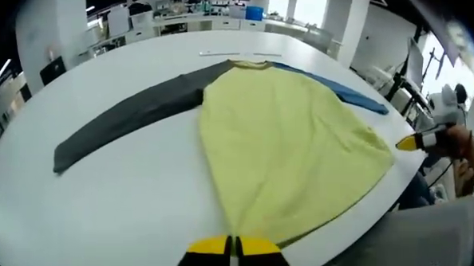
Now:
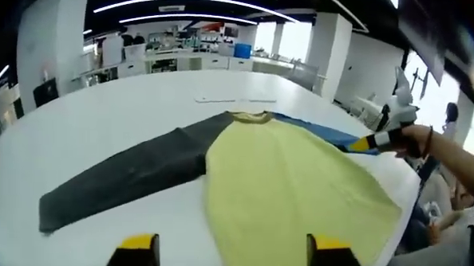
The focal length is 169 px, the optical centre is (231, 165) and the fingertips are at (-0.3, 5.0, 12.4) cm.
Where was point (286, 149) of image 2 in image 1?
[281, 91]
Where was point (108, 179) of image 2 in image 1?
[115, 119]
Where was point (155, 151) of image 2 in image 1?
[158, 92]
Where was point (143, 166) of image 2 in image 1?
[146, 105]
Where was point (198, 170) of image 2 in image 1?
[196, 104]
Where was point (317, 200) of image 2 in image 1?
[306, 134]
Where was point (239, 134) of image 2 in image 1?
[237, 77]
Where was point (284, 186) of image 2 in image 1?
[276, 122]
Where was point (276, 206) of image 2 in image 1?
[265, 135]
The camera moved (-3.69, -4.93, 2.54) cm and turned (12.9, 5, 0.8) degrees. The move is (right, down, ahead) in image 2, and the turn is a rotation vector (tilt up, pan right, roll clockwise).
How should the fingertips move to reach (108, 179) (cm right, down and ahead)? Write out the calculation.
Match in image 1: (115, 119)
Lens distortion: too large to triangulate
Depth ≈ 21.2 cm
Right of the camera ≈ -19.4 cm
Down from the camera ≈ 2.2 cm
From the fingertips = (right, down, depth) - fingertips = (-19.4, 2.2, 21.2) - (-0.3, 5.0, 12.4) = (-19.1, -2.8, 8.8) cm
Between the fingers? no
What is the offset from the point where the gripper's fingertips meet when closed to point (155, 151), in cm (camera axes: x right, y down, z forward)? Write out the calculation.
Match in image 1: (158, 92)
Lens distortion: too large to triangulate
Depth ≈ 27.6 cm
Right of the camera ≈ -13.5 cm
Down from the camera ≈ -2.5 cm
From the fingertips = (right, down, depth) - fingertips = (-13.5, -2.5, 27.6) - (-0.3, 5.0, 12.4) = (-13.2, -7.5, 15.2) cm
Between the fingers? no
